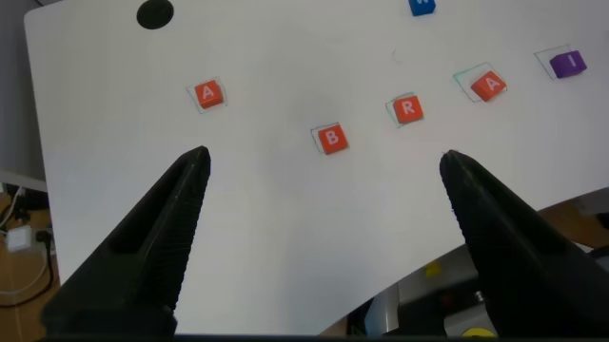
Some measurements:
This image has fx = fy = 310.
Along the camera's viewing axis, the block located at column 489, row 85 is 0.41m out.
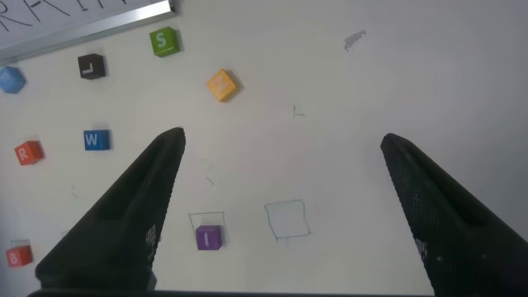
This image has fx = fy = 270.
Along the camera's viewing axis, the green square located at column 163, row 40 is 0.34m out.
